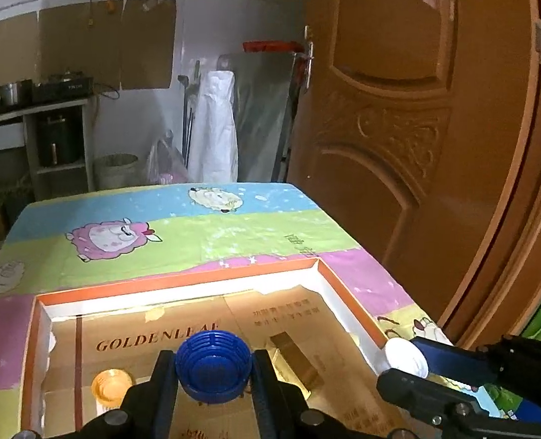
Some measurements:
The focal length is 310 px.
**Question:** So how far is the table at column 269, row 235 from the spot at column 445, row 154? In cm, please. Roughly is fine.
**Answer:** About 43 centimeters.

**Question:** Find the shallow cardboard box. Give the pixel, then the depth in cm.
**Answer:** column 179, row 288, 28 centimeters

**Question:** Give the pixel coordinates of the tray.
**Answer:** column 339, row 288

